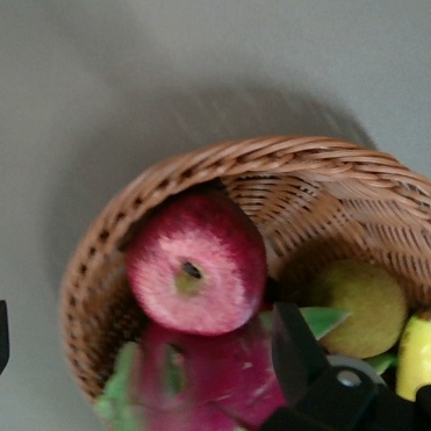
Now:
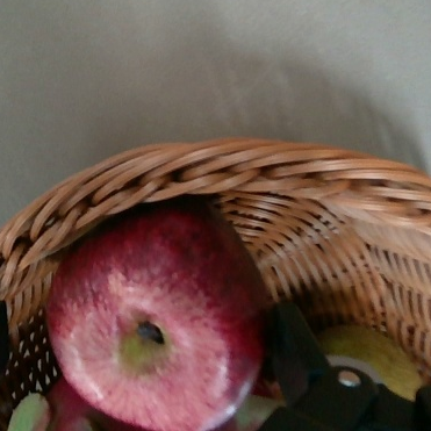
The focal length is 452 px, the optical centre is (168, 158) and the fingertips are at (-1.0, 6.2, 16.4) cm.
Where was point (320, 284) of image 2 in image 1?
[314, 236]
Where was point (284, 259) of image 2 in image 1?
[283, 223]
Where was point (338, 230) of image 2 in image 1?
[315, 193]
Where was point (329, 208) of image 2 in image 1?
[304, 179]
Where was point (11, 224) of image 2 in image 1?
[92, 226]
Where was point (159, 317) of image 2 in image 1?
[193, 258]
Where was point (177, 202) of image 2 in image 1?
[192, 190]
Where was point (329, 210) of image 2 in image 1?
[304, 181]
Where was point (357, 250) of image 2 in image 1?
[333, 205]
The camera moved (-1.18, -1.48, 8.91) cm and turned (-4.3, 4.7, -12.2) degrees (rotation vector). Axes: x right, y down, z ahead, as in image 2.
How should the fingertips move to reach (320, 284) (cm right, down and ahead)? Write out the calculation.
Match in image 1: (314, 236)
Lens distortion: small
Without the rotation = (314, 236) rotated by (4.3, -4.7, 12.2) degrees = (257, 225)
Shift in x = 257 − 320 = -63 px
Pixels from centre = 257 − 168 = 89 px
Depth = (focal length × move right − pixels from centre × move ahead) / shift = (452 × (-1.18) − 89 × 8.91) / (-63) = (-533.36 − 792.99) / (-63) = -1326.35 / (-63) = 21.1 cm
Right of the camera = (x − centre x) × depth / focal length = (320 − 168) × 21.1 / 452 = 7.1 cm
Down from the camera = (y − centre y) × depth / focal length = (284 − 158) × 21.1 / 452 = 5.9 cm
Offset = (right, down, depth) − fingertips = (7.1, 5.9, 21.1) − (-1.0, 6.2, 16.4) = (8.1, -0.3, 4.7) cm
Between the fingers? no
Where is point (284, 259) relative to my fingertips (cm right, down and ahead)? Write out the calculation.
Match in image 1: (283, 223)
Lens distortion: small
Without the rotation = (283, 223) rotated by (4.3, -4.7, 12.2) degrees = (231, 206)
Shift in x = 231 − 284 = -53 px
Pixels from centre = 231 − 168 = 63 px
Depth = (focal length × move right − pixels from centre × move ahead) / shift = (452 × (-1.18) − 63 × 8.91) / (-53) = (-533.36 − 561.33) / (-53) = -1094.69 / (-53) = 20.7 cm
Right of the camera = (x − centre x) × depth / focal length = (284 − 168) × 20.7 / 452 = 5.3 cm
Down from the camera = (y − centre y) × depth / focal length = (259 − 158) × 20.7 / 452 = 4.6 cm
Offset = (right, down, depth) − fingertips = (5.3, 4.6, 20.7) − (-1.0, 6.2, 16.4) = (6.3, -1.6, 4.3) cm
Between the fingers? no
